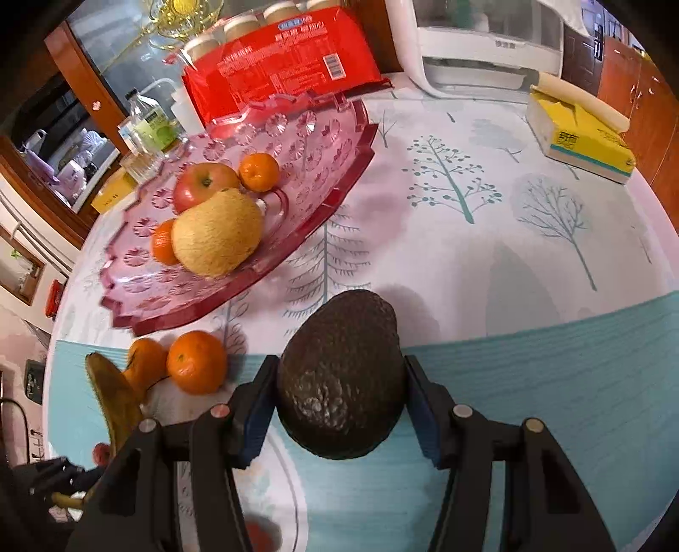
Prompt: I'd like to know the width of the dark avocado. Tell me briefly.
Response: Looks like 5.2 centimeters.

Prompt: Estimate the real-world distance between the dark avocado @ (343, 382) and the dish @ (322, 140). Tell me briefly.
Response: 21.1 centimeters

